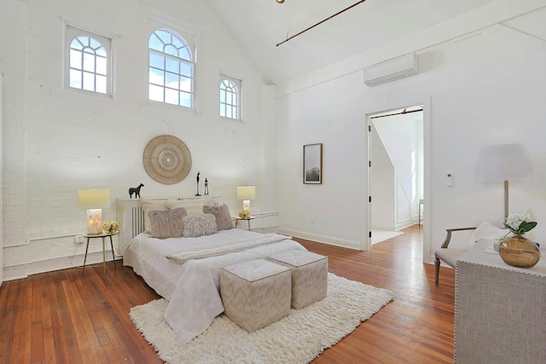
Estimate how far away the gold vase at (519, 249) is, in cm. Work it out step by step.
Endpoints: (498, 251), (539, 251)
Physical size ≈ 22.1 cm
Apparent size = 539 - 498 = 41 px
Focal length ≈ 270 px
Distance = focal length · physical size / apparent size = 270 · 22.1 / 41 = 145.5 cm
